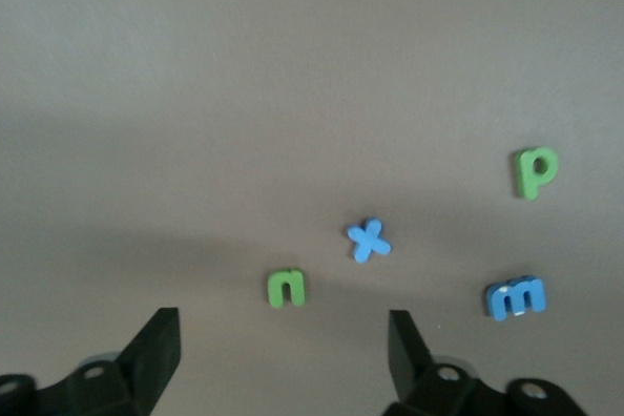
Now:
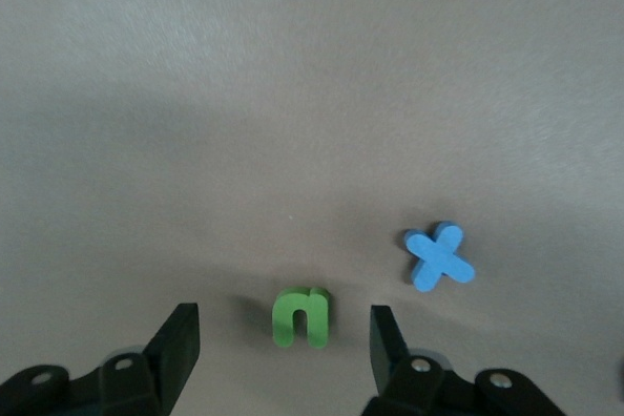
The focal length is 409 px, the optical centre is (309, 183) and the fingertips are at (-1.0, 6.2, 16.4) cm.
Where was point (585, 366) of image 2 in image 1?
[462, 297]
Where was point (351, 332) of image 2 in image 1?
[319, 292]
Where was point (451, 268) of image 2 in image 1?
[376, 246]
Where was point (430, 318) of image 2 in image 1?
[367, 279]
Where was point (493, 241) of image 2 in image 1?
[400, 226]
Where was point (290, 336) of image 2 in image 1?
[280, 299]
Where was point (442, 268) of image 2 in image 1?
[371, 247]
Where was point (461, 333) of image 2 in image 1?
[387, 286]
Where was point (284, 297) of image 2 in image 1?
[274, 275]
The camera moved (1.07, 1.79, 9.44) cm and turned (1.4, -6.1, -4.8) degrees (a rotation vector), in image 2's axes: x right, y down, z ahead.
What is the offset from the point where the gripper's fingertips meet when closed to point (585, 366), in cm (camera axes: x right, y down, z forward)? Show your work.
Match in image 1: (462, 297)
Lens distortion: small
With the camera's turn undone = (462, 297) rotated by (-1.4, 6.1, 4.8) degrees = (504, 328)
Shift in x = 504 - 585 = -81 px
Pixels from centre = 504 - 309 = 195 px
Depth = (focal length · move right - pixels from centre · move ahead) / shift = (409 · 1.07 - 195 · 9.44) / (-81) = (437.63 - 1840.8) / (-81) = -1403.17 / (-81) = 17.3 cm
Right of the camera ≈ 11.9 cm
Down from the camera ≈ 7.8 cm
Offset = (right, down, depth) - fingertips = (11.9, 7.8, 17.3) - (-1.0, 6.2, 16.4) = (12.9, 1.6, 0.9) cm
If I closed now, would that point be between the fingertips? no
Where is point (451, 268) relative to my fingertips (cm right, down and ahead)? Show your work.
Match in image 1: (376, 246)
Lens distortion: small
With the camera's turn undone = (376, 246) rotated by (-1.4, 6.1, 4.8) degrees = (416, 265)
Shift in x = 416 - 451 = -35 px
Pixels from centre = 416 - 309 = 107 px
Depth = (focal length · move right - pixels from centre · move ahead) / shift = (409 · 1.07 - 107 · 9.44) / (-35) = (437.63 - 1010.08) / (-35) = -572.45 / (-35) = 16.4 cm
Right of the camera = (x - centre x) · depth / focal length = (451 - 309) · 16.4 / 409 = 5.7 cm
Down from the camera = (y - centre y) · depth / focal length = (268 - 183) · 16.4 / 409 = 3.4 cm
Offset = (right, down, depth) - fingertips = (5.7, 3.4, 16.4) - (-1.0, 6.2, 16.4) = (6.7, -2.8, 0.0) cm
If I closed now, would that point be between the fingertips? no
